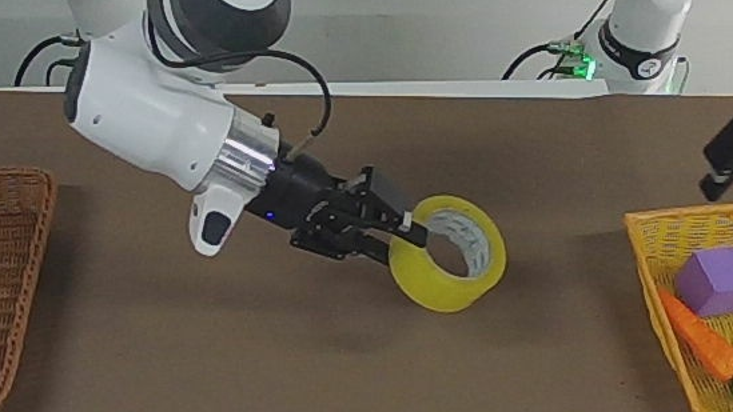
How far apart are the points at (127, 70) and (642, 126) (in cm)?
80.9
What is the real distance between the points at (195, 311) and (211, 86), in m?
0.369
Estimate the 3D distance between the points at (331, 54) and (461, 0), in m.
0.334
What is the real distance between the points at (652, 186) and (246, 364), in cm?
61.0
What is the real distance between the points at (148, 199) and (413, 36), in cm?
101.8
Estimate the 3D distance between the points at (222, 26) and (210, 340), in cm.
46.1
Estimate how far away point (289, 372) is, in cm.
97.2
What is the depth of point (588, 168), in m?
1.172
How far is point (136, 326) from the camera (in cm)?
100.5
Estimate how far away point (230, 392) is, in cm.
95.6
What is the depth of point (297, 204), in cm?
74.4
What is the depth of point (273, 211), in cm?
74.8
